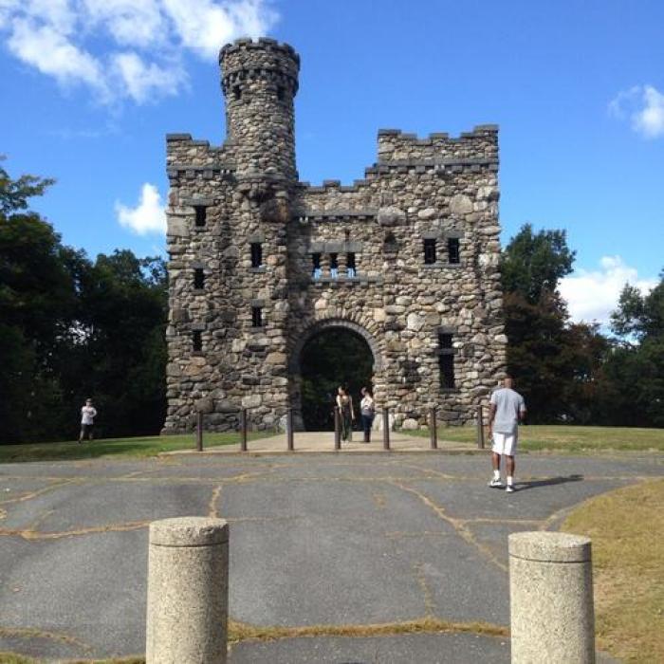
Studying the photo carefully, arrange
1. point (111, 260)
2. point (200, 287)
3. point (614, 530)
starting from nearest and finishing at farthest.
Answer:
point (614, 530) < point (200, 287) < point (111, 260)

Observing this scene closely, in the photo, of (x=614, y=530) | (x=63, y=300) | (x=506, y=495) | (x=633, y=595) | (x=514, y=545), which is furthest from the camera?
(x=63, y=300)

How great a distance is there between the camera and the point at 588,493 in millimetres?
10391

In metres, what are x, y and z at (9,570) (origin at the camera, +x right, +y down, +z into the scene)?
(-3.20, 2.37, 6.77)

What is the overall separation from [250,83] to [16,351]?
1510 cm

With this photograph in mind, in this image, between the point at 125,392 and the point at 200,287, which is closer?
the point at 200,287

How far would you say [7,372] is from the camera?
30.2m

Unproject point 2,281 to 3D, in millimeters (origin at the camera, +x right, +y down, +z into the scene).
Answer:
(-15208, -2341, 31484)

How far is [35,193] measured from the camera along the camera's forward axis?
31609 mm

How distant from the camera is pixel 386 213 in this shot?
78.9ft

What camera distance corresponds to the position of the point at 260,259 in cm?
2411

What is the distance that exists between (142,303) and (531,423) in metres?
26.4

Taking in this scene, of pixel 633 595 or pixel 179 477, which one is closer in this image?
pixel 633 595

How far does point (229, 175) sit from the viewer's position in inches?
951

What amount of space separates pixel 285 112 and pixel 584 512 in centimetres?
1918

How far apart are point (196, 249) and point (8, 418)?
51.2 ft

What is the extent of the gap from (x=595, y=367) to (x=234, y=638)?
4529 cm

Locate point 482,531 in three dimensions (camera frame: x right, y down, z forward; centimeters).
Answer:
(180, 239, 816)

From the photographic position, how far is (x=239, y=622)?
5.55 metres

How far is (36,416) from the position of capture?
3616 centimetres

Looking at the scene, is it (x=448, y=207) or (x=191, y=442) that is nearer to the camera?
(x=191, y=442)

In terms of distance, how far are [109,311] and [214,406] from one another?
69.7ft

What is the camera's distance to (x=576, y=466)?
43.1ft
